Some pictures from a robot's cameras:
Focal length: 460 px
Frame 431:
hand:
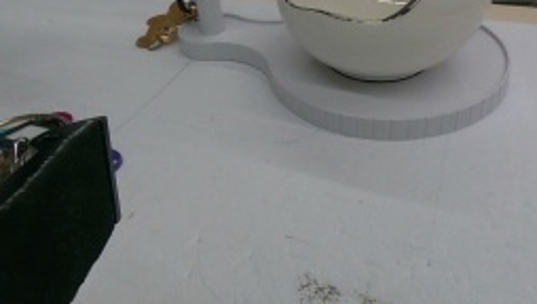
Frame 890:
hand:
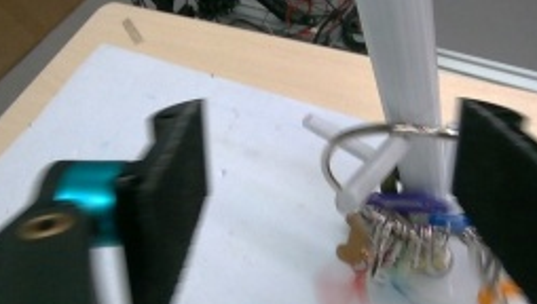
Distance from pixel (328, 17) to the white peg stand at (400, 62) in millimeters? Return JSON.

{"value_mm": 1320}

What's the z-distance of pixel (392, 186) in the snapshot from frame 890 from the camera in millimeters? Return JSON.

{"value_mm": 212}

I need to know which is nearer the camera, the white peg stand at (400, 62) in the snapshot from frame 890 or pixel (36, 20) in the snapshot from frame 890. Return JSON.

{"value": "white peg stand at (400, 62) in the snapshot from frame 890"}

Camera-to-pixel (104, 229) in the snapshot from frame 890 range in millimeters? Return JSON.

{"value_mm": 75}

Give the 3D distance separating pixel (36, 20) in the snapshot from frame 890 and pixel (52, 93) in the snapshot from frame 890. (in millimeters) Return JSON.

{"value_mm": 1452}

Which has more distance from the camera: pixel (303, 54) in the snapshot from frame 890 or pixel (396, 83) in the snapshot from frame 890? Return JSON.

{"value": "pixel (303, 54) in the snapshot from frame 890"}

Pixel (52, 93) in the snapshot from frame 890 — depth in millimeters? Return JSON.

{"value_mm": 591}

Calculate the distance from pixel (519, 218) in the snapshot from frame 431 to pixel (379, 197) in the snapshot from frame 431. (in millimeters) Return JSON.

{"value_mm": 67}

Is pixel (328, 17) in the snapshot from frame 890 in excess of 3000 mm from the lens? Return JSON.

{"value": false}

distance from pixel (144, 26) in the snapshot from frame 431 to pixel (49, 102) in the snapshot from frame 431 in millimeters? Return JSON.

{"value_mm": 128}

